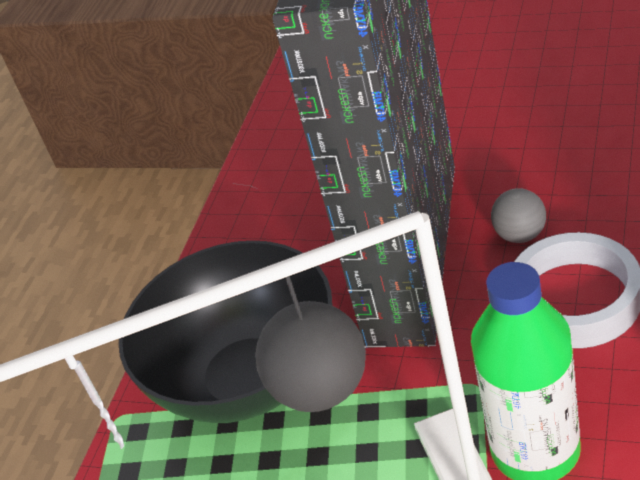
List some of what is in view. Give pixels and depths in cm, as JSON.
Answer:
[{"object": "box", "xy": [375, 147], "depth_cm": 68.7}, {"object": "ball", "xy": [518, 215], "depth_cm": 84.2}]

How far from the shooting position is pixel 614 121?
3.133ft

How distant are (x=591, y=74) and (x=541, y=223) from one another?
227mm

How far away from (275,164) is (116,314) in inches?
39.07

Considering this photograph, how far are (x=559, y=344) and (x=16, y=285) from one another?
1577 millimetres

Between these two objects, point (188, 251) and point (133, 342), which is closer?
point (133, 342)

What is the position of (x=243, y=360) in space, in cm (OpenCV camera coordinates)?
(-5.8, 9.2, 83.6)

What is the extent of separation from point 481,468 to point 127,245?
1.437m

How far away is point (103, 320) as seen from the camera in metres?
1.927

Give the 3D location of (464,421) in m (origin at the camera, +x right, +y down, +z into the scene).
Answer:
(0.083, 0.104, 0.629)

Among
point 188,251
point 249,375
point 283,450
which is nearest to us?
point 283,450

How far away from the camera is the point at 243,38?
1.928 metres

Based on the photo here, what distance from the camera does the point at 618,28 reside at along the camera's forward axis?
105.4cm

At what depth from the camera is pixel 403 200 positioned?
0.715m

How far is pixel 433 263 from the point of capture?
54.4 cm

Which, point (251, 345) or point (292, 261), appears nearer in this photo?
point (292, 261)

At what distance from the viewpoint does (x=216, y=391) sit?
819 millimetres

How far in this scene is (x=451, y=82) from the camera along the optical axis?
1047 millimetres
